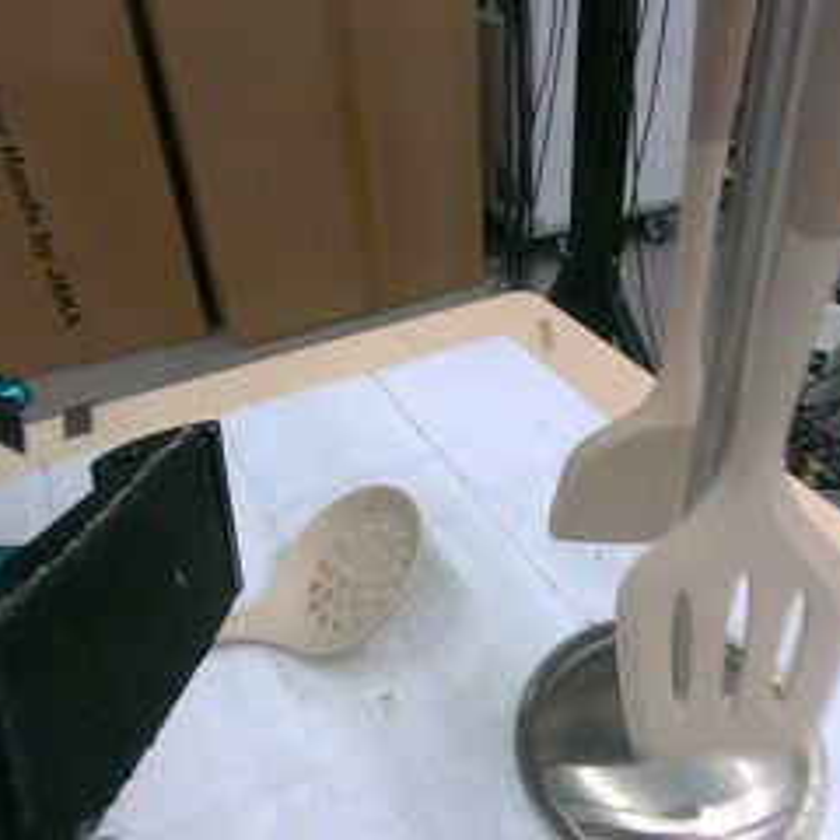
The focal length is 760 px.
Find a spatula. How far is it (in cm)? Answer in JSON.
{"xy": [747, 554], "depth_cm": 25.3}
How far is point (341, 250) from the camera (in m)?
1.958
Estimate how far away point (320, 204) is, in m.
1.870
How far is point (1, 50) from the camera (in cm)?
148.0
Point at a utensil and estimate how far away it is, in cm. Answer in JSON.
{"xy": [348, 568], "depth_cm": 43.5}
